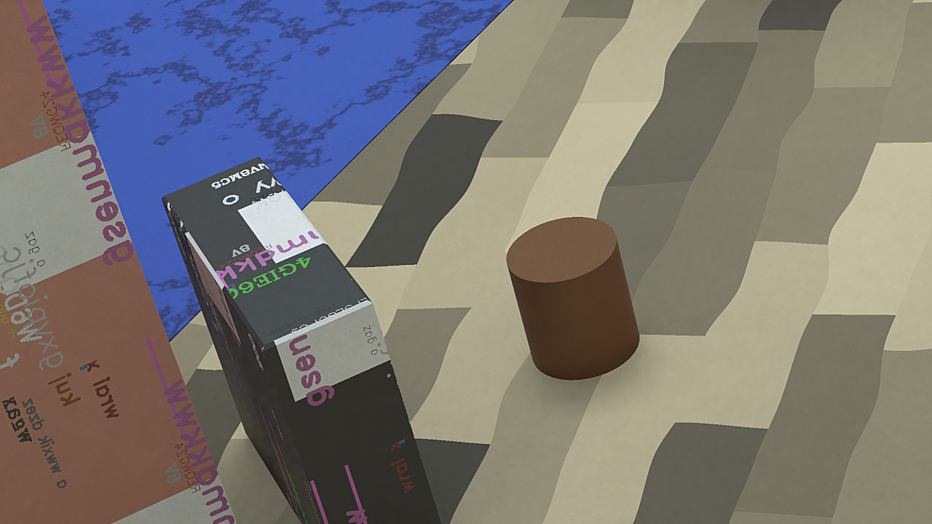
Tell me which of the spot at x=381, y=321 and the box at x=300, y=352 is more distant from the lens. spot at x=381, y=321
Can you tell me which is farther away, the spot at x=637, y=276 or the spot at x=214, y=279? spot at x=637, y=276
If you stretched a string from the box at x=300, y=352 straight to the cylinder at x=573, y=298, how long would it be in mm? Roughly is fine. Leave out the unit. 94
